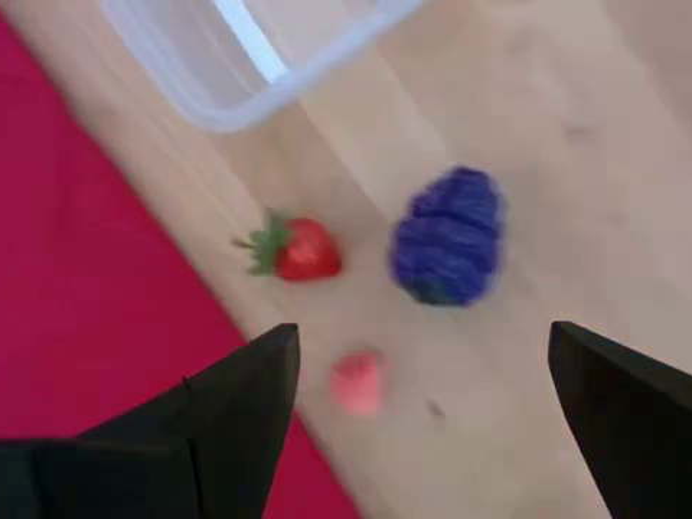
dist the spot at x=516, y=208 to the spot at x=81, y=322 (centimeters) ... 24.1
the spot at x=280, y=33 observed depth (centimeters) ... 23.3
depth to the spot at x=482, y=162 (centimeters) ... 22.2
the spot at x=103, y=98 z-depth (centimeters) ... 25.3
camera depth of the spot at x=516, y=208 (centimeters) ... 22.2
